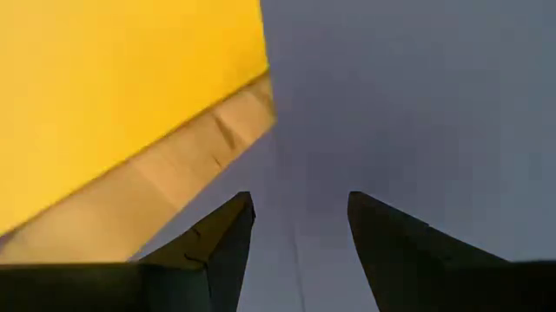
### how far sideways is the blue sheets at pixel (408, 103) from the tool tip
It's 42 millimetres to the right.

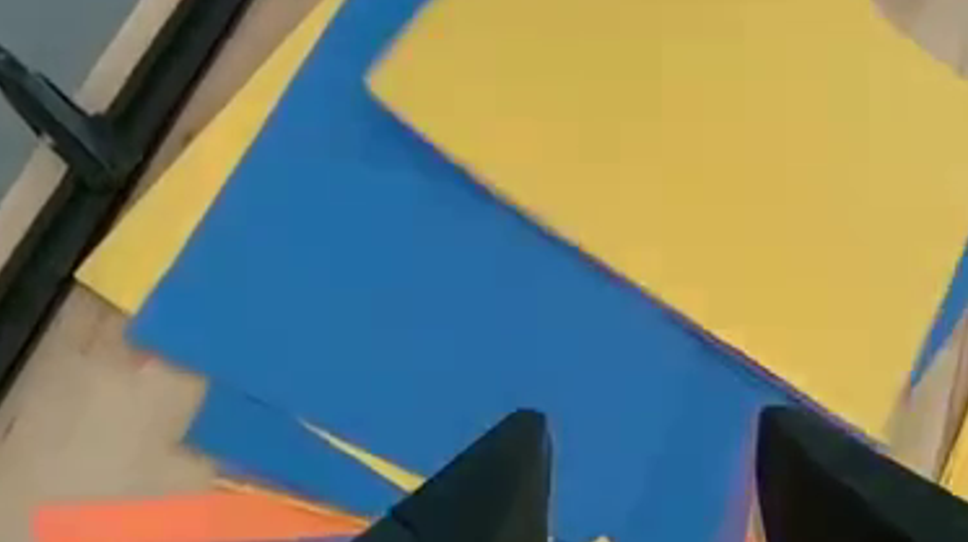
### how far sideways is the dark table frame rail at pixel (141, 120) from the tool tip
It's 205 millimetres to the left.

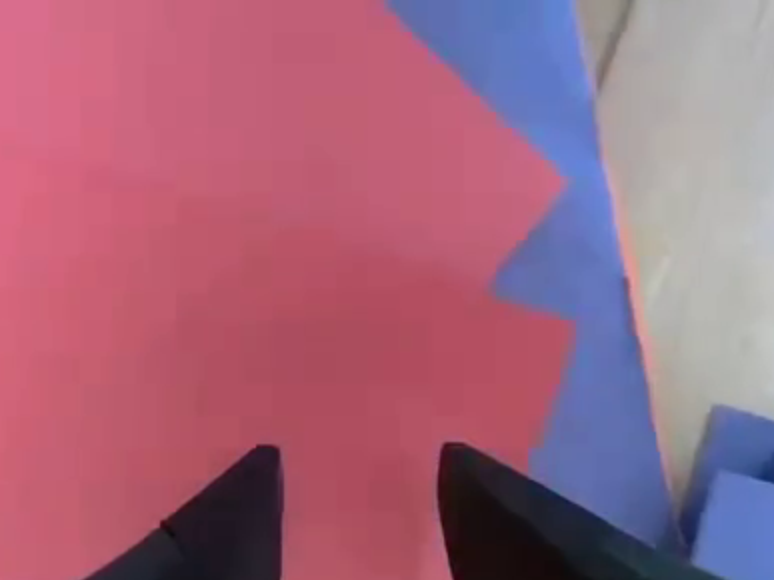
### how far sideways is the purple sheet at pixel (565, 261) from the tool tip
It's 42 millimetres to the right.

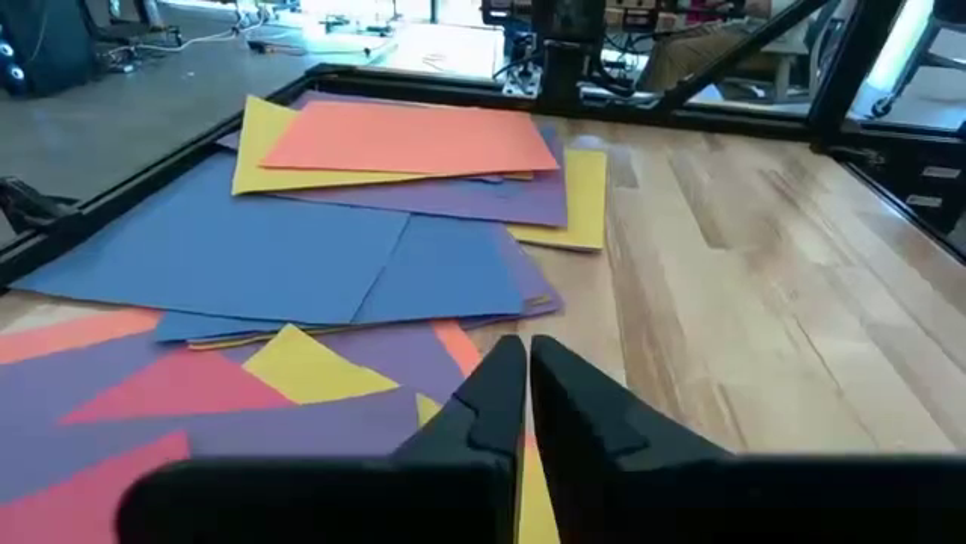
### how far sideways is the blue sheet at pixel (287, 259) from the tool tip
It's 155 millimetres to the left.

